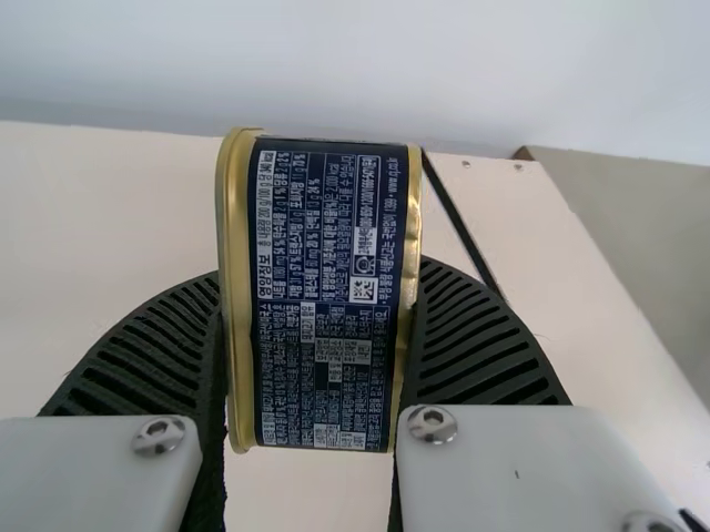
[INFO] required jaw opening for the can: 5 centimeters
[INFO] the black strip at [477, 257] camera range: 55 centimeters
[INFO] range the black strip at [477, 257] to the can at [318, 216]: 48 centimeters
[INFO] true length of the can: 8 centimeters
